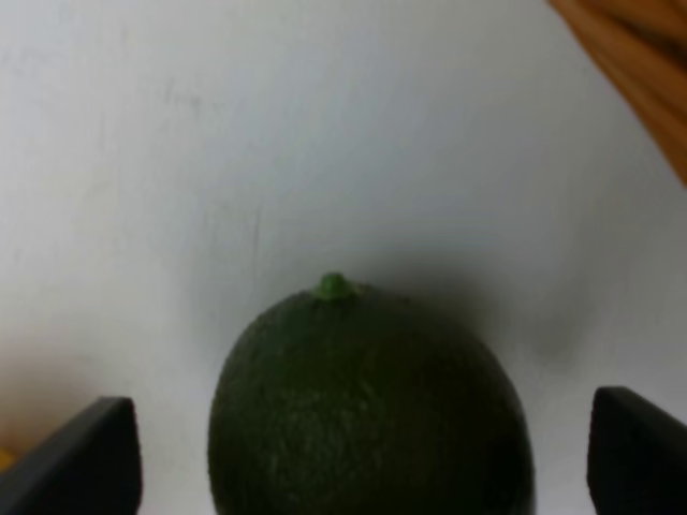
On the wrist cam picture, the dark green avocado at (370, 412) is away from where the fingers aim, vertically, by 1.7 centimetres up.
